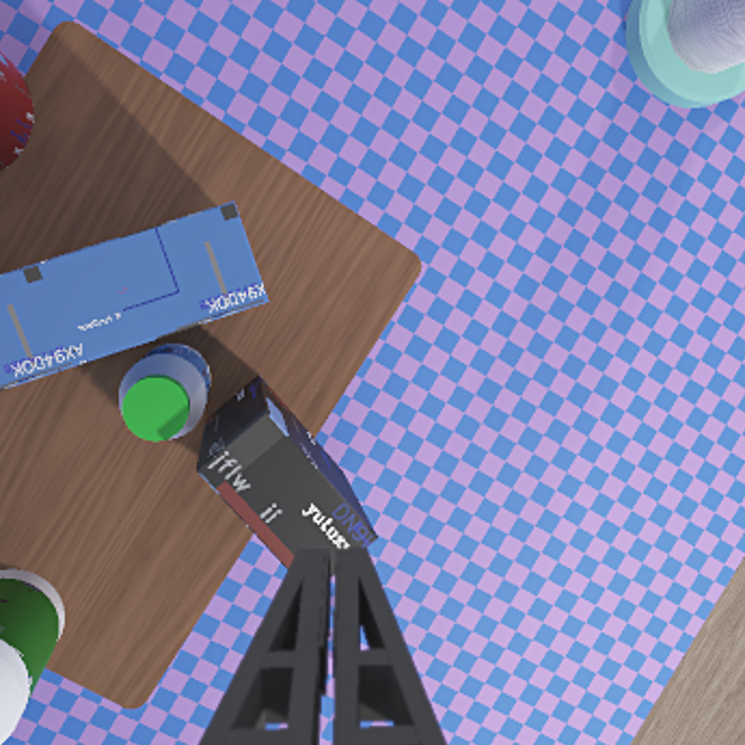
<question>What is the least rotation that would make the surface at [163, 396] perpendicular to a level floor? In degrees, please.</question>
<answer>89 deg</answer>
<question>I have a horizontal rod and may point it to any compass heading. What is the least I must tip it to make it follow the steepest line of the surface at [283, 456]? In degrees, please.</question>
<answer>1 deg</answer>
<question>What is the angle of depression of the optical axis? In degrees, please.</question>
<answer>79 deg</answer>
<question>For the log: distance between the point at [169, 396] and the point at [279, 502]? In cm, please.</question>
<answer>7 cm</answer>
